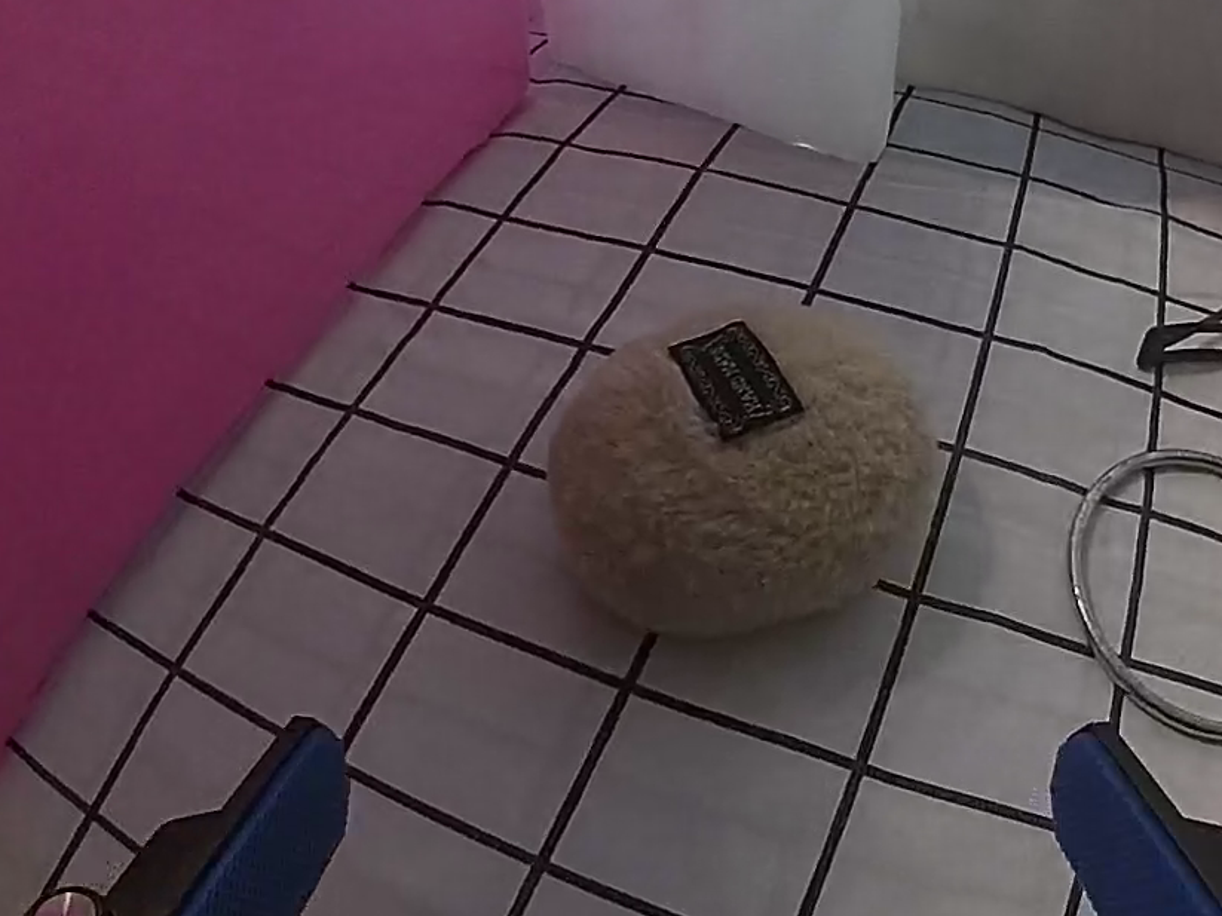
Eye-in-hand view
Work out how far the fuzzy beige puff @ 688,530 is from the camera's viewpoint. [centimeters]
15.4
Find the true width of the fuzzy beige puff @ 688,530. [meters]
0.070
